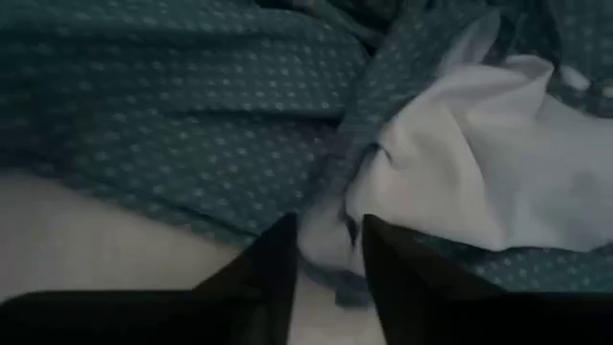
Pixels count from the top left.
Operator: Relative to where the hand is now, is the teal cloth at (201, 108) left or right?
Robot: Left
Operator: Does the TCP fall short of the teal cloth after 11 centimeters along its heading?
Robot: No
